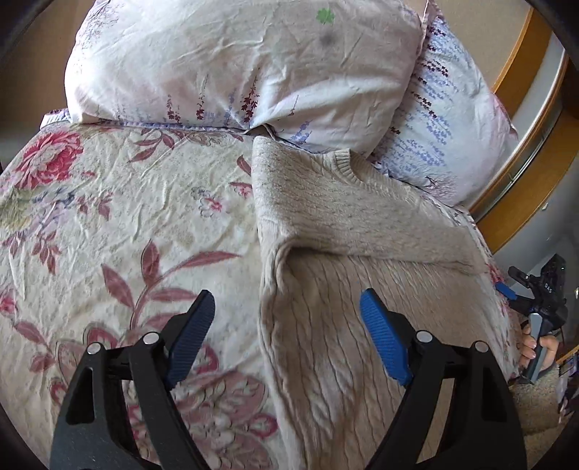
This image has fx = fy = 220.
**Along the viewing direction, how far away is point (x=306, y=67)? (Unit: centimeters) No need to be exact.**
20 cm

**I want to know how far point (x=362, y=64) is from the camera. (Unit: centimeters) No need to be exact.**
21 cm

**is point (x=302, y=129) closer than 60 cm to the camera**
Yes

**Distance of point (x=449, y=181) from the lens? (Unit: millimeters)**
395 mm

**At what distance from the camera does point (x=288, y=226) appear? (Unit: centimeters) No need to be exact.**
17 cm

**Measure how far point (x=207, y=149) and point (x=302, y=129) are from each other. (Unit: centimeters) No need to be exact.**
13 cm

